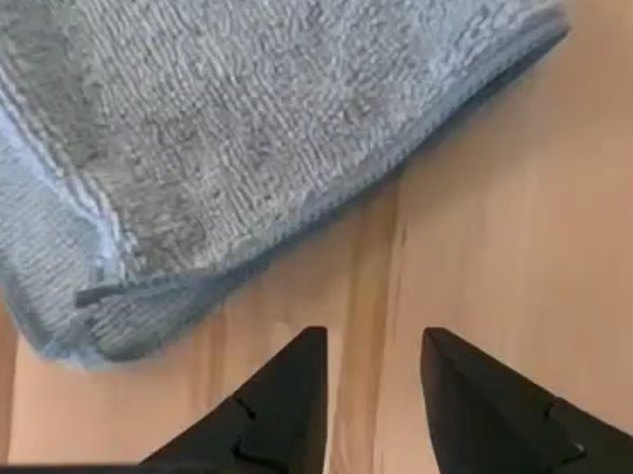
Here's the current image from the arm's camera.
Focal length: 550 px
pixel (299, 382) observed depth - 8 cm
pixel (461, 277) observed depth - 14 cm
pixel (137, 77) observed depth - 13 cm
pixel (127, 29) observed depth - 13 cm
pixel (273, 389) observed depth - 8 cm
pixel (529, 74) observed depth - 14 cm
